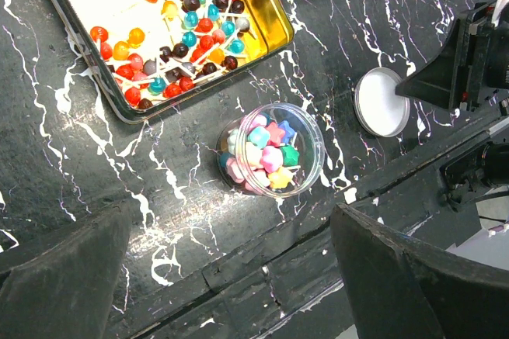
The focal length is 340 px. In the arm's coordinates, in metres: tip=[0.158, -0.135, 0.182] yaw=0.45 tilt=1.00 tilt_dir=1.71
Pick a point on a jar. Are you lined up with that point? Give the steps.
Jar: pixel (271, 149)
Spot straight below the gripper: (152, 196)
Gap right in the picture ≈ 0.097 m
Gap up in the picture ≈ 0.042 m
Picture right, in the arm's axes = (cos(yaw), sin(yaw)) = (cos(0.45), sin(0.45)) = (0.900, 0.435)
Picture up, in the arm's axes = (-sin(yaw), cos(yaw)) = (-0.435, 0.900)
Move = gap right × picture right + gap up × picture up = 0.097 × (0.900, 0.435) + 0.042 × (-0.435, 0.900) = (0.069, 0.080) m
Target = tip + move = (0.158, -0.135) + (0.069, 0.080) = (0.227, -0.055) m
Length of the move = √(0.069² + 0.080²) = 0.106 m
Lined up (within 0.02 m)? 0.106 ≥ 0.02, so no
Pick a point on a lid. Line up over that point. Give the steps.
Lid: pixel (381, 107)
Spot straight below the gripper: (152, 196)
Gap right in the picture ≈ 0.278 m
Gap up in the picture ≈ 0.107 m
Picture right, in the arm's axes = (cos(yaw), sin(yaw)) = (cos(0.45), sin(0.45)) = (0.900, 0.435)
Picture up, in the arm's axes = (-sin(yaw), cos(yaw)) = (-0.435, 0.900)
Move = gap right × picture right + gap up × picture up = 0.278 × (0.900, 0.435) + 0.107 × (-0.435, 0.900) = (0.204, 0.217) m
Target = tip + move = (0.158, -0.135) + (0.204, 0.217) = (0.362, 0.082) m
Length of the move = √(0.204² + 0.217²) = 0.298 m
Lined up to begin with (within 0.02 m)? 0.298 ≥ 0.02, so no
